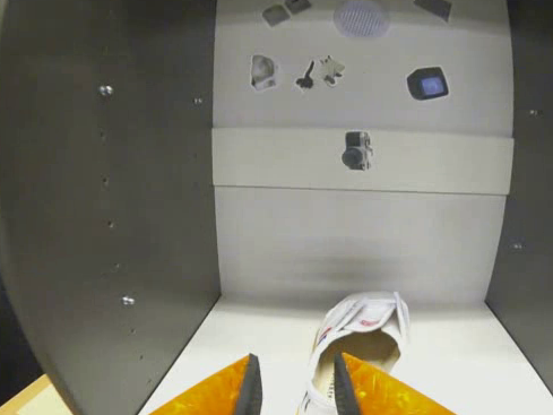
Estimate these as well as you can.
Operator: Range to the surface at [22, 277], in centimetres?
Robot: Approx. 15.7 cm
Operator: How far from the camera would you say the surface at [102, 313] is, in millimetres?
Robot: Approx. 226 mm
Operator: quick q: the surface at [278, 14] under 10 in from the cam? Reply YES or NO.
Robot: NO
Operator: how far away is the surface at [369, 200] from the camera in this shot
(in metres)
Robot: Approx. 0.416 m
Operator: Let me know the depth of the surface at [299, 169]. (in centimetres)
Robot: Approx. 42.3 cm
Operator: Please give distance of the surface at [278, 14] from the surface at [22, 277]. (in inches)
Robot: Approx. 16.1 in
